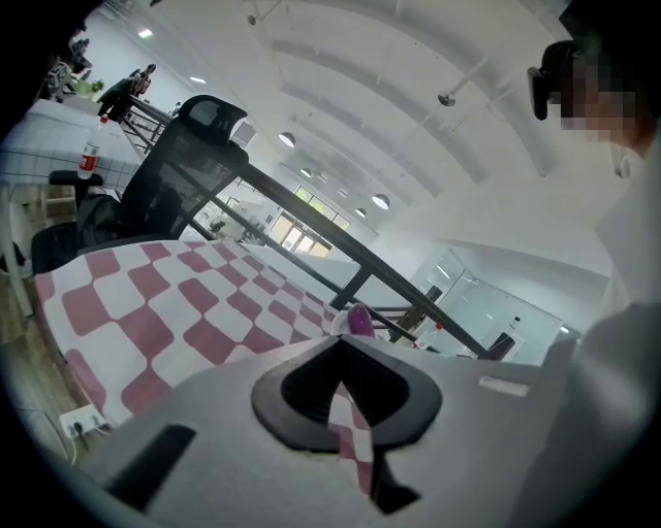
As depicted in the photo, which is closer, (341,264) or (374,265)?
(374,265)

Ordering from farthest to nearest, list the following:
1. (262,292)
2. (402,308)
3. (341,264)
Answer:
(402,308) > (341,264) > (262,292)

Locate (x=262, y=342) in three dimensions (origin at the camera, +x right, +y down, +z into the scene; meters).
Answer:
(-0.156, 0.176, 0.302)

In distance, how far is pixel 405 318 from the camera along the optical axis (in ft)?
8.118

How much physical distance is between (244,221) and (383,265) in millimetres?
711

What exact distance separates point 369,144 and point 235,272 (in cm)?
447.4

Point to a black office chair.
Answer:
(191, 156)

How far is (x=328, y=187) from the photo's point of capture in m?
5.643

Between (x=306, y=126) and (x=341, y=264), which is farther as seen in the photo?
(x=306, y=126)

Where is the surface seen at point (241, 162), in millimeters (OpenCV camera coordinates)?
(-347, -375, 472)

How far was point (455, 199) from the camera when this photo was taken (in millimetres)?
2979

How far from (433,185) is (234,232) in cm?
633.9

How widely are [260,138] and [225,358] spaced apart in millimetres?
6215

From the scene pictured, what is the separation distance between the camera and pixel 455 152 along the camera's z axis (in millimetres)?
2180

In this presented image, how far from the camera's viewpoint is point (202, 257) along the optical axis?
37.3cm

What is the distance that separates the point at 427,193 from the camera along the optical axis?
3615 millimetres

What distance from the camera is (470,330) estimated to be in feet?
9.207

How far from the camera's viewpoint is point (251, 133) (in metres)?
3.754
